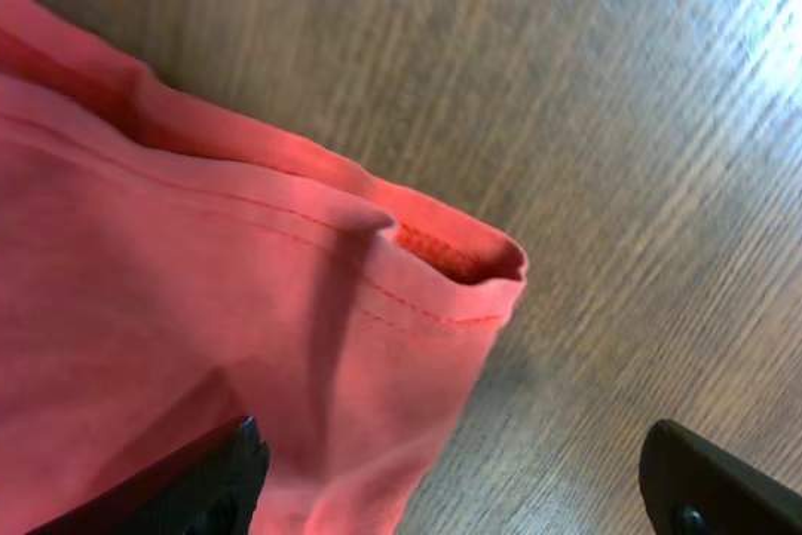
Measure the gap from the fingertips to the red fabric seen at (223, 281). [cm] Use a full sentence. The separation between the fingertips and the red fabric seen at (223, 281) measures 6.6 cm.
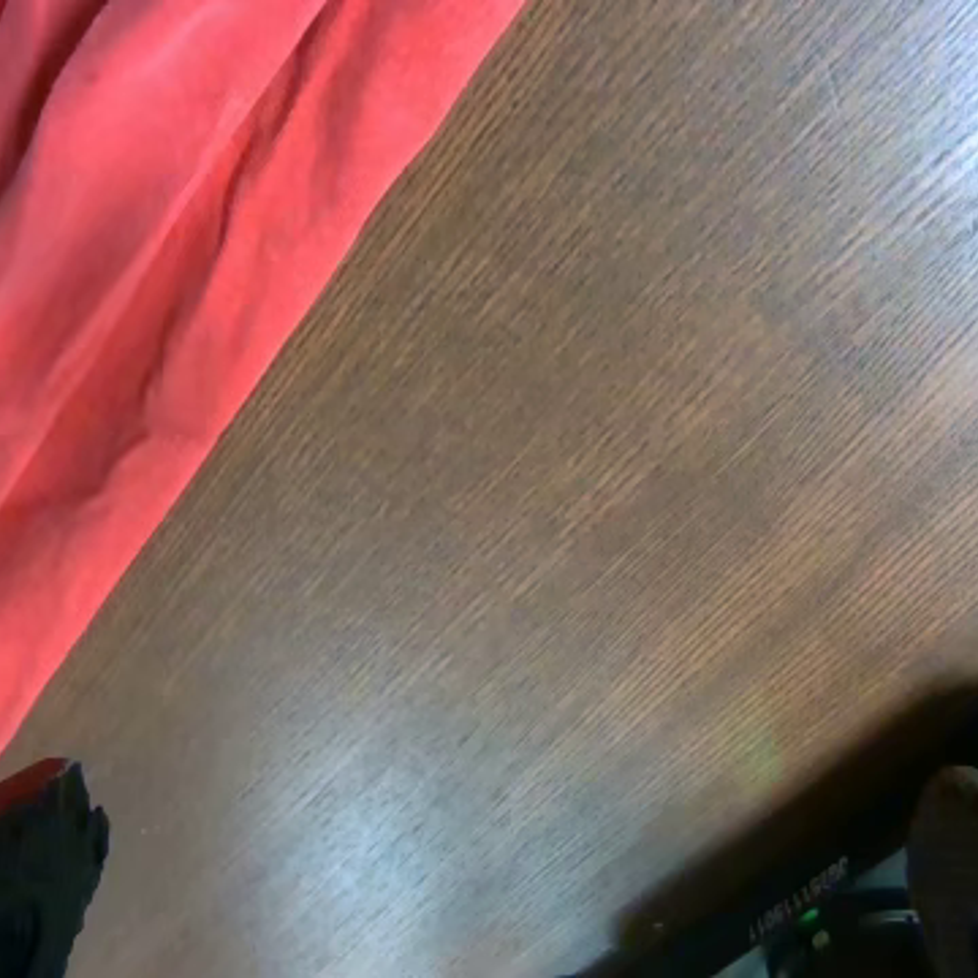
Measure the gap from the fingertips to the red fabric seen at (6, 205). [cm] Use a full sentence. The separation between the fingertips and the red fabric seen at (6, 205) measures 16.6 cm.
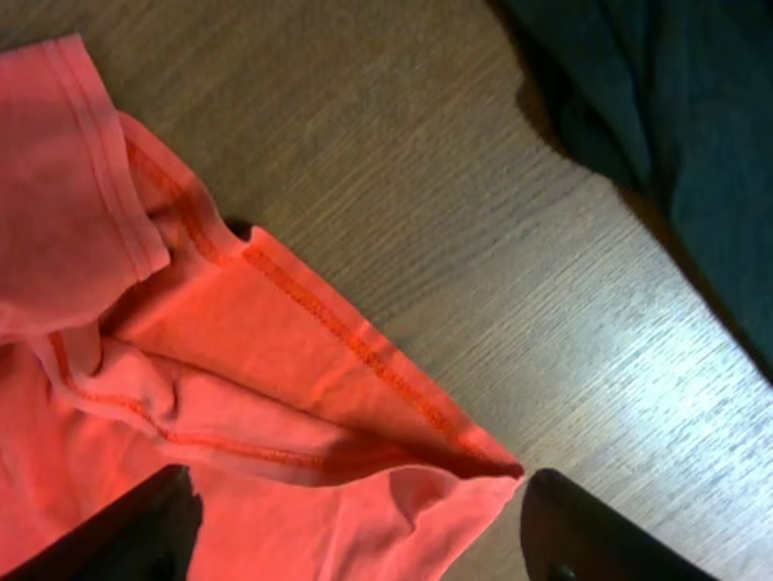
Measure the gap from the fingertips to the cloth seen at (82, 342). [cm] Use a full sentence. The separation between the fingertips and the cloth seen at (82, 342) measures 16.6 cm.
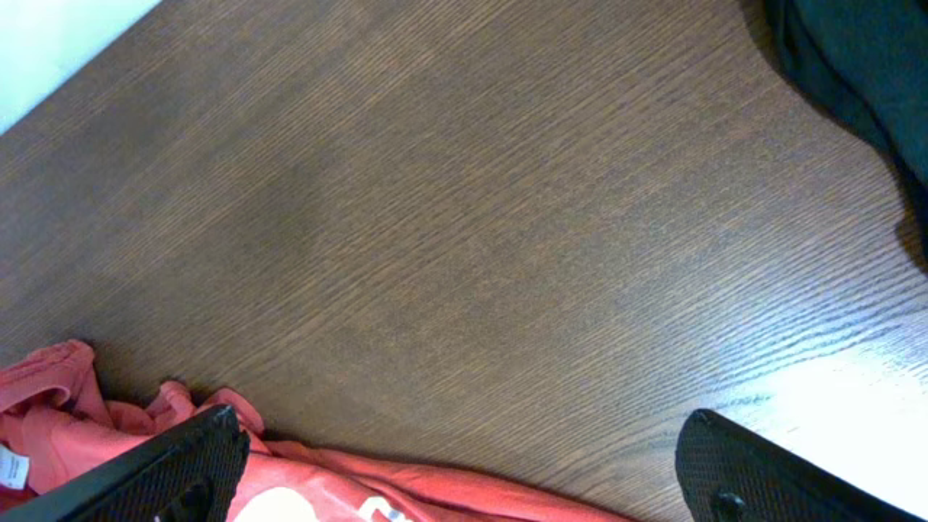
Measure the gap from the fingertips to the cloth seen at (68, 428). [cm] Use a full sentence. The separation between the fingertips and the cloth seen at (68, 428) measures 31.4 cm.
